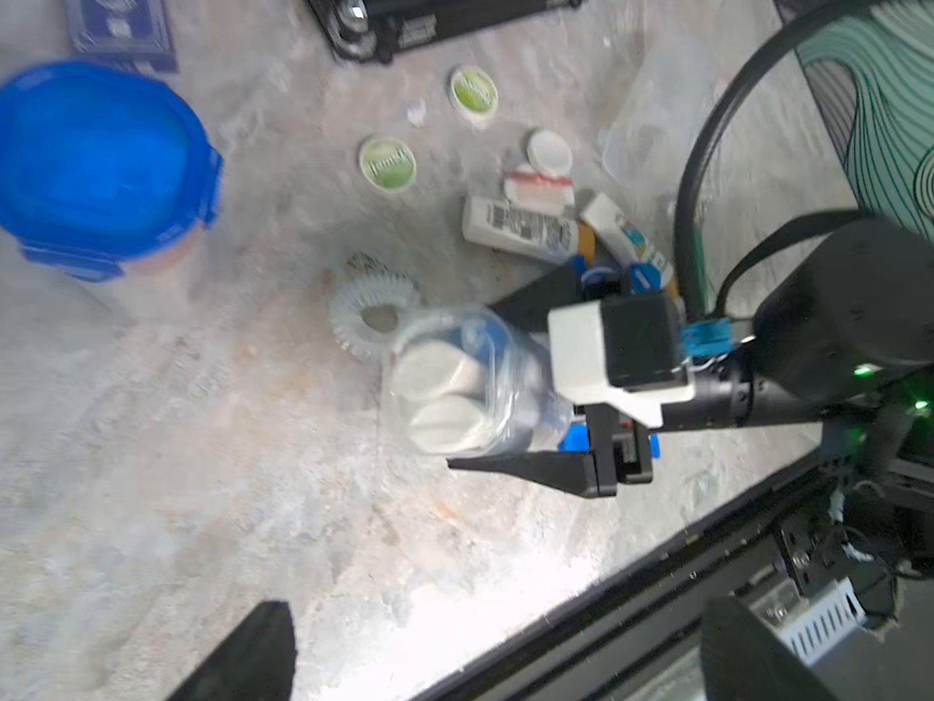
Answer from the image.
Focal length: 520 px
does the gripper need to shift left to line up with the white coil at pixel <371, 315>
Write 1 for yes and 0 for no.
1
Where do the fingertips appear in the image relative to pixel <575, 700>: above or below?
above
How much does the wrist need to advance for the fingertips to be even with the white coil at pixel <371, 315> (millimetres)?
~291 mm
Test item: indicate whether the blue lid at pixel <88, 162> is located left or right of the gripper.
left
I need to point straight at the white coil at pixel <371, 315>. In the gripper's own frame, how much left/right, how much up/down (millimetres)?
94 mm to the left and 85 mm down
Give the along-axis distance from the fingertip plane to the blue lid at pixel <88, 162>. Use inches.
~6.4 in
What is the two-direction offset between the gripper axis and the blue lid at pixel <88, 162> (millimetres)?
172 mm to the left and 46 mm up
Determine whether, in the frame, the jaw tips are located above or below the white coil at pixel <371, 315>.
below
